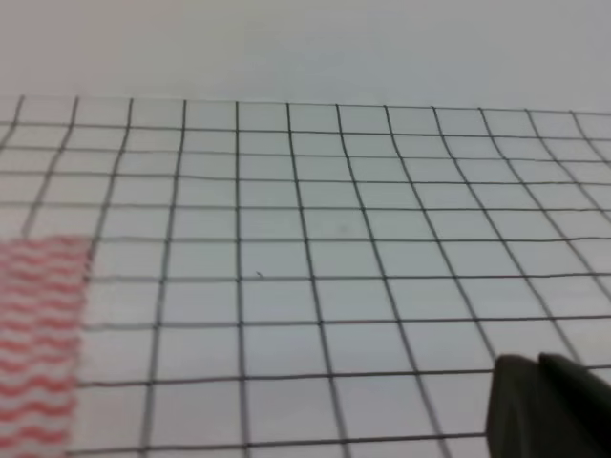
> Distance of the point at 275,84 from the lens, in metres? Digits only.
0.555
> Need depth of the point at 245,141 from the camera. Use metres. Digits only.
0.520
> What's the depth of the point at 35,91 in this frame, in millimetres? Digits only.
540
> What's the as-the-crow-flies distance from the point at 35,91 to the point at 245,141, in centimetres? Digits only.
20.2
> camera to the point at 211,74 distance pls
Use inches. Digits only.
21.4
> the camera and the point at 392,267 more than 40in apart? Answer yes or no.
No.
